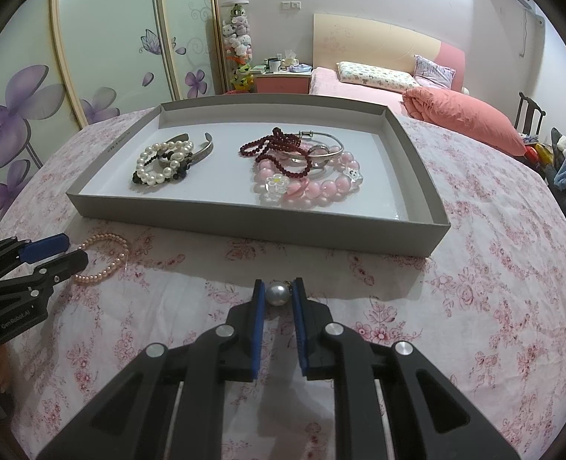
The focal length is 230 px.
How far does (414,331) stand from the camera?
10.7cm

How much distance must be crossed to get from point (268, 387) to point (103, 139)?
459 millimetres

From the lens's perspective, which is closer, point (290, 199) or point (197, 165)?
point (290, 199)

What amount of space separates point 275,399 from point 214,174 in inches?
7.10

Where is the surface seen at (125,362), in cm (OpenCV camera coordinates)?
(-9.3, 7.8, 9.4)

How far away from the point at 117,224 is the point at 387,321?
0.219 meters

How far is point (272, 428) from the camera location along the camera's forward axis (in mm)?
79

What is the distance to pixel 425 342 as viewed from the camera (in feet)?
0.334

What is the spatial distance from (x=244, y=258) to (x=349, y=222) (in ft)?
0.221

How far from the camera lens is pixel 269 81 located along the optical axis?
159.3cm

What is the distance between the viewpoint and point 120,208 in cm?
14.5

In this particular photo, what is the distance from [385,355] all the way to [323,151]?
6.77 inches

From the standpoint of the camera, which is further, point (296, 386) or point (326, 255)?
point (326, 255)

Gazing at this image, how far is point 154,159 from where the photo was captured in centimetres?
22.3

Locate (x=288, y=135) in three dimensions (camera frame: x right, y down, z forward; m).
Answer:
(0.005, -0.090, 0.207)

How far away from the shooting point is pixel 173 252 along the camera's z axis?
14.5cm

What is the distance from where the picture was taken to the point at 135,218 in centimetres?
15.4

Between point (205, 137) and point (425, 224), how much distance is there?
23.1 centimetres

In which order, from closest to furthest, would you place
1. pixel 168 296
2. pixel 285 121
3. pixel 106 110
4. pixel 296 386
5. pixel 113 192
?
pixel 296 386 → pixel 168 296 → pixel 113 192 → pixel 285 121 → pixel 106 110

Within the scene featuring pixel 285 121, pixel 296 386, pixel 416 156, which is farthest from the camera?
pixel 285 121

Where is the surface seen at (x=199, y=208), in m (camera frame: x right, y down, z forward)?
(-0.049, -0.013, 0.130)

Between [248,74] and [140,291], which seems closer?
[140,291]

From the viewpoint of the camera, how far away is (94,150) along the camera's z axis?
10.81 inches
